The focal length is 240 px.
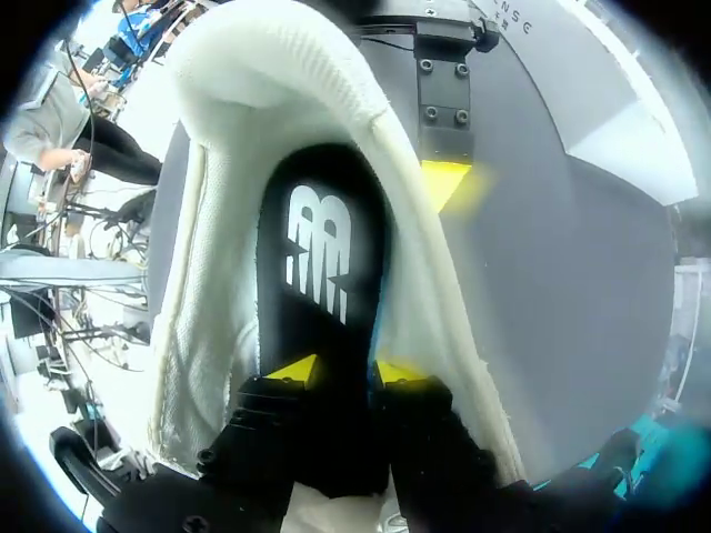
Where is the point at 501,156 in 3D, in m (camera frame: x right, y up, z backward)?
(0.102, 0.075, -0.119)

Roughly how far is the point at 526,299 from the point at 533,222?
0.163 ft

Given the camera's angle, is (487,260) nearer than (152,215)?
Yes

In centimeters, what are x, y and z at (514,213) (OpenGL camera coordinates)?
(10.4, 3.4, -11.7)

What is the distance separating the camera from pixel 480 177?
0.12m

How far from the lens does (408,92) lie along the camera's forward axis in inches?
5.09

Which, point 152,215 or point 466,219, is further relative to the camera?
point 152,215

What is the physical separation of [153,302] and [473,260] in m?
0.26

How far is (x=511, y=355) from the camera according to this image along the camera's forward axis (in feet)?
0.38

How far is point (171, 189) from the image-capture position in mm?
161

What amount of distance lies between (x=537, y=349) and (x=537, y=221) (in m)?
0.08

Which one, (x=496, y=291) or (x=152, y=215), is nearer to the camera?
(x=496, y=291)

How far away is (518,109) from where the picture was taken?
0.12m

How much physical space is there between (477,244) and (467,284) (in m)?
0.02

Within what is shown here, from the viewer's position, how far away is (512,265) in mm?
117

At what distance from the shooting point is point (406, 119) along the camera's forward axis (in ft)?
0.42

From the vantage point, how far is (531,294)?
11.4cm

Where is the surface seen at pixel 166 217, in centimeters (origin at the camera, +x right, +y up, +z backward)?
(-16.4, 4.6, -16.0)

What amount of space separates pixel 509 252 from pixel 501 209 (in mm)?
27

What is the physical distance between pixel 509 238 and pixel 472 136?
7.1cm

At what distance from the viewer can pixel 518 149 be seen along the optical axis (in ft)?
0.38
